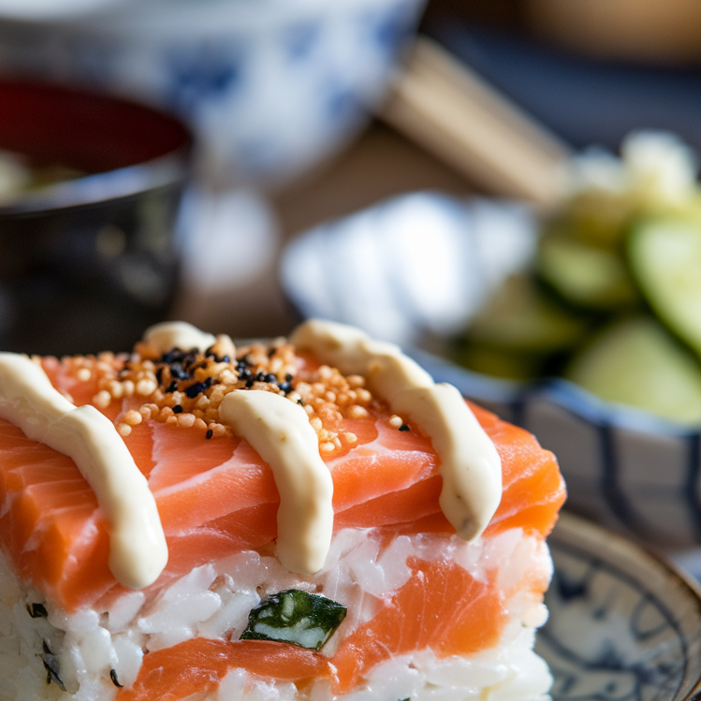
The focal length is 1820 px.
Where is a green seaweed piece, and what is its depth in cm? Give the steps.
Pixel: (296, 620)
Edge pixels: (249, 621), (347, 613)
Size in pixels = √((347 − 249)² + (621 − 613)²) = 98 px
Physical size ≈ 1.3 cm
Distance from the camera = focal length × physical size ÷ size in pixels = 1820 × 1.3 ÷ 98 = 24.1 cm
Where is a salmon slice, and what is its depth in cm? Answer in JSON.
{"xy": [185, 489], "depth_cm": 23.3}
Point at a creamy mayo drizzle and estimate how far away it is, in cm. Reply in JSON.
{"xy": [87, 450], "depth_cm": 23.4}
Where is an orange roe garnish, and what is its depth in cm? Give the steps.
Pixel: (218, 377)
Edge pixels: (71, 372), (382, 406)
Size in pixels = √((382 − 71)² + (406 − 372)²) = 313 px
Physical size ≈ 4.4 cm
Distance from the camera = focal length × physical size ÷ size in pixels = 1820 × 4.4 ÷ 313 = 25.6 cm
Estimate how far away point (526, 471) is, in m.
0.249
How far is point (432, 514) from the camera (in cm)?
24.7
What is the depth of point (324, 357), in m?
0.275
